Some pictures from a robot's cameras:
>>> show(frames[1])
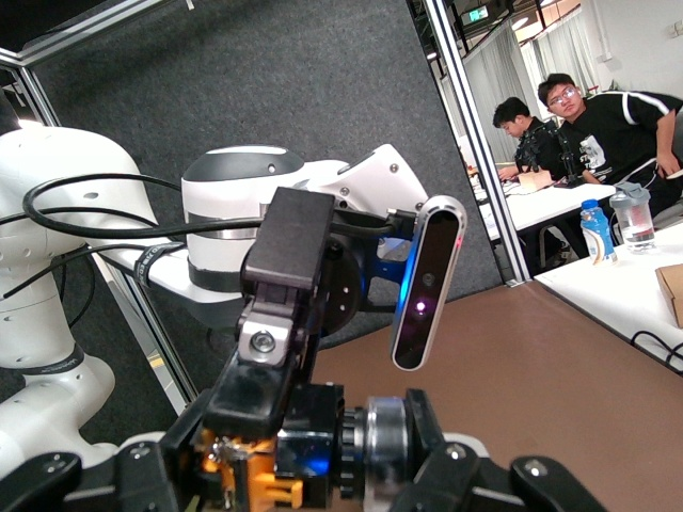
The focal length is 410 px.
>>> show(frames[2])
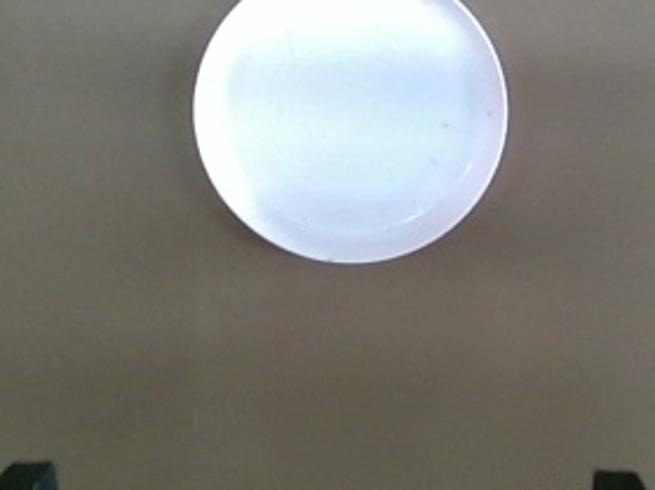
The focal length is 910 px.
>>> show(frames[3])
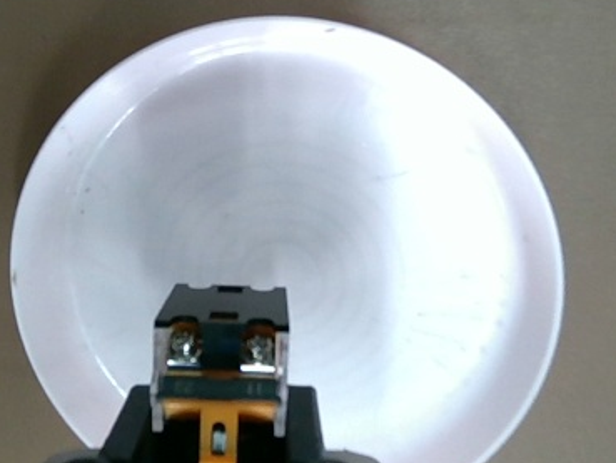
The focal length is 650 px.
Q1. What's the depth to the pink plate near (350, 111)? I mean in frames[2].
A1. 54.7 cm

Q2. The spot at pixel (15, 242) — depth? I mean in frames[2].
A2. 58.9 cm

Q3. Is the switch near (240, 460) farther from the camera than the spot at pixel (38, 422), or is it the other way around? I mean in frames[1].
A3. the spot at pixel (38, 422)

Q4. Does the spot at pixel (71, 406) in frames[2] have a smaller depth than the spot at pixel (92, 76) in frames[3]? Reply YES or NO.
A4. NO

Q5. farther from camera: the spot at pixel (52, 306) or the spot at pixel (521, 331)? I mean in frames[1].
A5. the spot at pixel (521, 331)

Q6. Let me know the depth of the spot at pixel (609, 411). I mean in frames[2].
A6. 61.7 cm

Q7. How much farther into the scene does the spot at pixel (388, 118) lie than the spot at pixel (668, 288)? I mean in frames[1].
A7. 42.0 cm

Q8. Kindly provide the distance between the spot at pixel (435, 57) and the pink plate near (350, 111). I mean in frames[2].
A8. 6.0 cm

